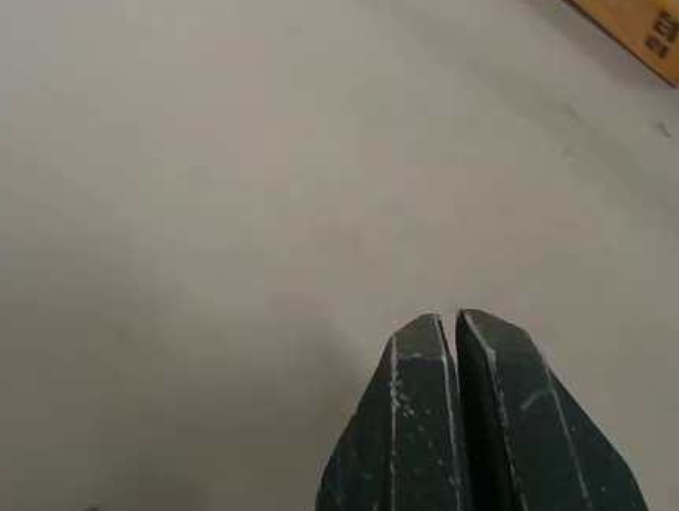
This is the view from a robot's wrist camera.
the camera and the spot at pixel (219,174) less than 30 cm apart?
(A) No (B) Yes
Answer: (B) Yes
how far is it the spot at pixel (300,201) to the spot at pixel (238,297)
[centimetres] A rough figure will do.
Answer: 3 cm
camera distance: the spot at pixel (500,354) less than the spot at pixel (300,201)?
(A) No (B) Yes
Answer: (B) Yes
how far is it the spot at pixel (615,46) to the spot at pixel (500,354)
(A) 102 cm (B) 38 cm (C) 62 cm (D) 23 cm
Answer: (D) 23 cm
Depth of the spot at pixel (574,322) from the viewer?
(A) 15 cm (B) 3 cm (C) 5 cm (D) 8 cm
Answer: (A) 15 cm
